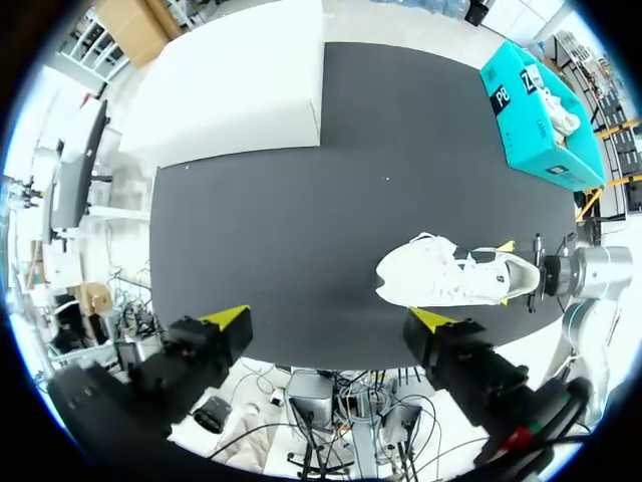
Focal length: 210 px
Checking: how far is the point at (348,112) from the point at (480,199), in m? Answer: 0.297 m
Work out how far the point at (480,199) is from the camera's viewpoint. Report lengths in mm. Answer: 318 mm
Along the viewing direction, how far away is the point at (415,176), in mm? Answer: 328 mm
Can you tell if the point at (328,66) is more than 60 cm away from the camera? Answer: no
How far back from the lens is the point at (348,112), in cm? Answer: 33.6 cm
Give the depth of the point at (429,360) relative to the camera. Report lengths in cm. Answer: 7.2 cm
